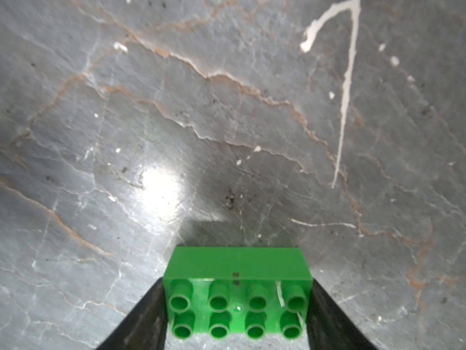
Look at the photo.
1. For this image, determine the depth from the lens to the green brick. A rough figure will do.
8 cm
